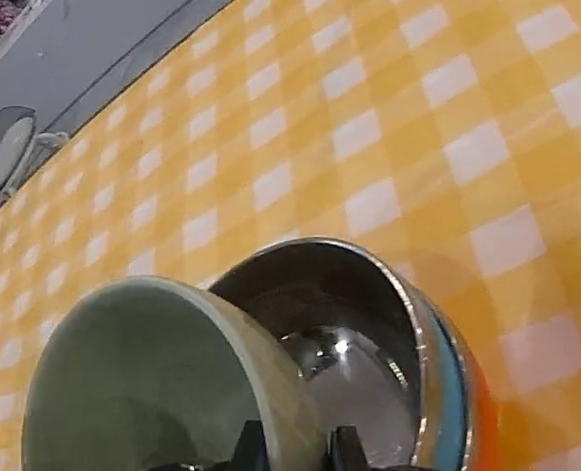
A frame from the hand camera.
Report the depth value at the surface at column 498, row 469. 21.9 centimetres or so.
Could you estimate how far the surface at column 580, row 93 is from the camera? That's 27.3 centimetres.
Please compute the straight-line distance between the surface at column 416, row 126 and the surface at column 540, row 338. My estimate is 14.2 centimetres.
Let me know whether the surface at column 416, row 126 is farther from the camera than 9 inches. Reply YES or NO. YES.
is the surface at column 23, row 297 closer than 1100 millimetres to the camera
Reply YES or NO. YES.
